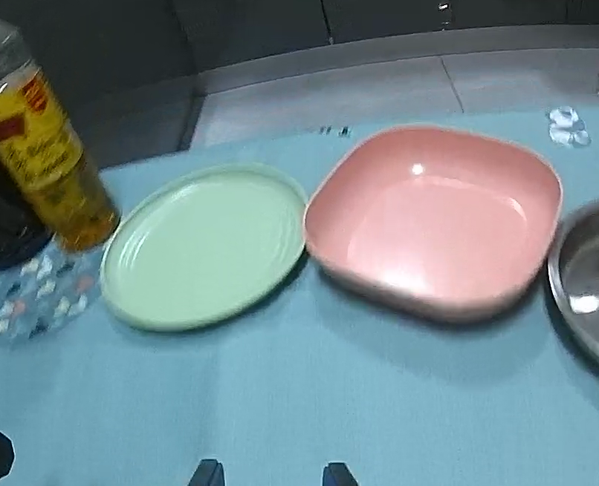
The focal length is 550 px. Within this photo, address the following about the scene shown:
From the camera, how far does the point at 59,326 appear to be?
35.5cm

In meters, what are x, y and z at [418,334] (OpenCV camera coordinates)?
(0.064, 0.048, 0.289)

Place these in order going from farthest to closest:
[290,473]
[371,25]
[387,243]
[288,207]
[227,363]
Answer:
1. [371,25]
2. [288,207]
3. [387,243]
4. [227,363]
5. [290,473]

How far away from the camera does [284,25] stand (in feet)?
4.823

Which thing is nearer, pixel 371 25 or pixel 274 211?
pixel 274 211

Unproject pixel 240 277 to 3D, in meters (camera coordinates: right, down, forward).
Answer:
(-0.037, 0.021, 0.343)

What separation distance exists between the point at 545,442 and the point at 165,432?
0.641 feet

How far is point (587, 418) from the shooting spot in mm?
233

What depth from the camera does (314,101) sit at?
1.480 m

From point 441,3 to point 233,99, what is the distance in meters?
0.653

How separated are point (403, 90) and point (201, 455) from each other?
1327 mm

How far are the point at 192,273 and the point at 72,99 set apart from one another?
0.667 m

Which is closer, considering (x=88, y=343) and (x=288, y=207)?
(x=88, y=343)

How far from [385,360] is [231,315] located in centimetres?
9.8

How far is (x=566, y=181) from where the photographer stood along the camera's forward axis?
0.349 metres

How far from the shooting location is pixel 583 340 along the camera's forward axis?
242 millimetres

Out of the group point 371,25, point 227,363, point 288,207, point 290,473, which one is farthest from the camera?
point 371,25

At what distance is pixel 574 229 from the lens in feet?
0.941

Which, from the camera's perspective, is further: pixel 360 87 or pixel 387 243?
pixel 360 87

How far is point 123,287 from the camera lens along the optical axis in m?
0.359

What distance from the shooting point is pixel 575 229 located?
288mm

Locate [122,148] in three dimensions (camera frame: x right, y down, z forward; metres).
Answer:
(-0.348, -0.198, 1.059)

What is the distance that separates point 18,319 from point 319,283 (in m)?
0.226
